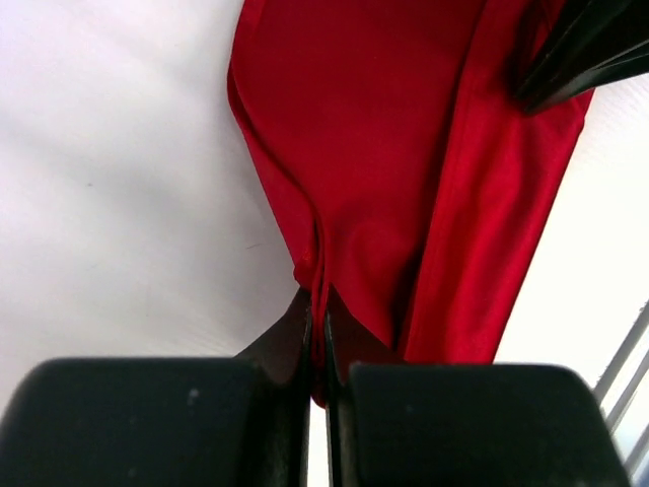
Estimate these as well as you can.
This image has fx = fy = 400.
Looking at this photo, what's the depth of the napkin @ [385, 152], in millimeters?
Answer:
~196 mm.
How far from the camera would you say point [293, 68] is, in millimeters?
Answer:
~184 mm.
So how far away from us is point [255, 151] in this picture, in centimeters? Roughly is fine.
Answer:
~18 cm.
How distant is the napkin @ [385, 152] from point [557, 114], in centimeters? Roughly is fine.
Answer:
~9 cm.
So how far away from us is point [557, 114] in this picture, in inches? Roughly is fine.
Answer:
~8 in.
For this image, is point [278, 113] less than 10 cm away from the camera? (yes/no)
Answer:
No.
